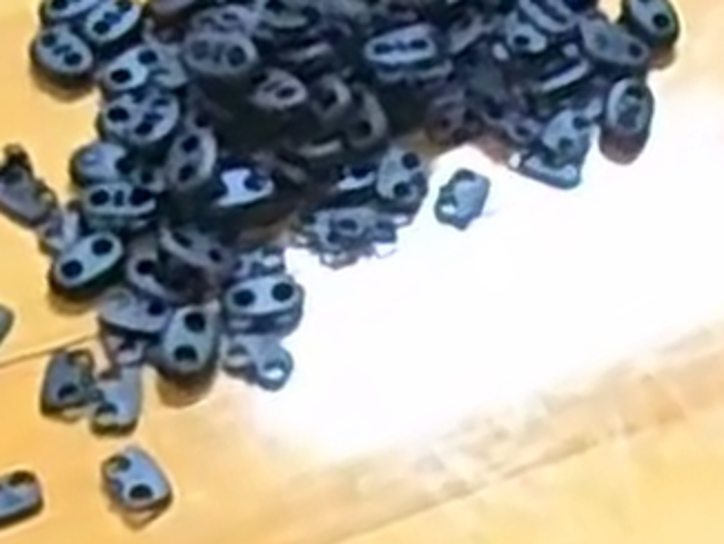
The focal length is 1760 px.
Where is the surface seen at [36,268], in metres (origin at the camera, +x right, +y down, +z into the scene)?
(-0.084, -0.001, 0.471)

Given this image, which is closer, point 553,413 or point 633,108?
point 553,413

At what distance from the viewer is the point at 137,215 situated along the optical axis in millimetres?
473

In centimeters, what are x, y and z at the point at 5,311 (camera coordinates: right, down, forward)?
(-9.1, 1.0, 46.3)

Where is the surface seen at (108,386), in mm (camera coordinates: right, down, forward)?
(-63, 29, 448)

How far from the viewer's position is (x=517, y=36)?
50.6 cm

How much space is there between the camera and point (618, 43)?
1.670ft

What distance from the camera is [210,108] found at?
48.5 cm

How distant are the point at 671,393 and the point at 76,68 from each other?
0.196 meters

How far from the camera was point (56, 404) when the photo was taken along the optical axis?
0.447 m

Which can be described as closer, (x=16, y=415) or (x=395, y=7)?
(x=16, y=415)

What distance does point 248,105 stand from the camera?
0.478 meters

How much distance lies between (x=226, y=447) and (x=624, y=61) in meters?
0.165

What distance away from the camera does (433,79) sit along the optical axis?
49.2 cm

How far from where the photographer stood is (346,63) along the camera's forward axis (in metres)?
0.485

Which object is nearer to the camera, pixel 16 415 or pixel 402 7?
pixel 16 415

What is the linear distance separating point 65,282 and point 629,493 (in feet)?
0.511

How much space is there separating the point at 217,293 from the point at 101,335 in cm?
3.1

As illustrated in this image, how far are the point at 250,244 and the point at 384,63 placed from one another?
6.3 cm

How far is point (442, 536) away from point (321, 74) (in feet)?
0.438

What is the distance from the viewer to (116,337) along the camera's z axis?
0.456 meters
